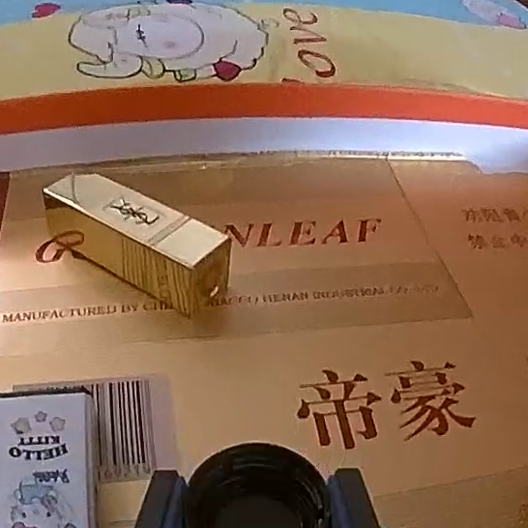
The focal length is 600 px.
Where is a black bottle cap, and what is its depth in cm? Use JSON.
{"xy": [257, 522], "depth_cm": 12.3}
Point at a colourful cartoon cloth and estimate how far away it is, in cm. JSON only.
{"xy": [167, 37], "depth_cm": 28.8}
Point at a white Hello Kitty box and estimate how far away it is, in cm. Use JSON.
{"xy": [40, 498], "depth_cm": 11.6}
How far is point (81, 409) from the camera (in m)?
0.129
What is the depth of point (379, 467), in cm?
14.1
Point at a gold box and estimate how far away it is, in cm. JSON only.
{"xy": [133, 242], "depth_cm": 15.8}
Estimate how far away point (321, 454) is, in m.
0.142
